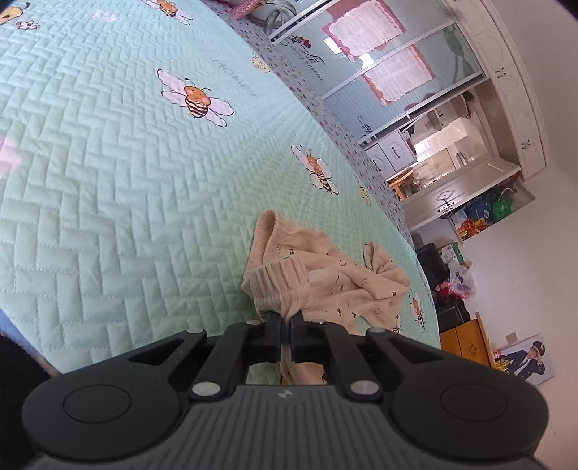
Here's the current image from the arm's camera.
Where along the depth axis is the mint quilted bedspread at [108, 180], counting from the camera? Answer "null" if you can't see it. 0.176m
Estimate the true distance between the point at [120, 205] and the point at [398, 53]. 2.546m
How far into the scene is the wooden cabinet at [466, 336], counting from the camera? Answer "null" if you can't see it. 1.291m
